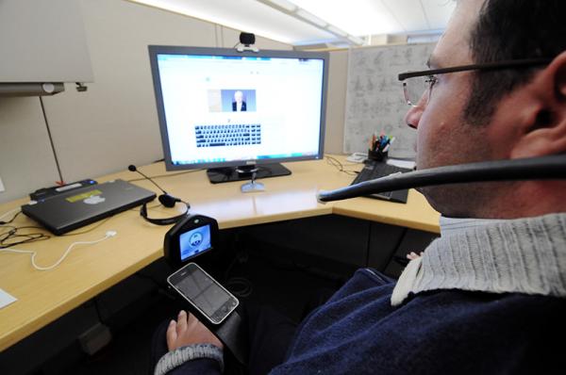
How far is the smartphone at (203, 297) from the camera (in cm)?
53.2
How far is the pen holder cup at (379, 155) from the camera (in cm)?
117.0
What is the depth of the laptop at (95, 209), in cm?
71.5
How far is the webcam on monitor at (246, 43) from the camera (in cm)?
91.1
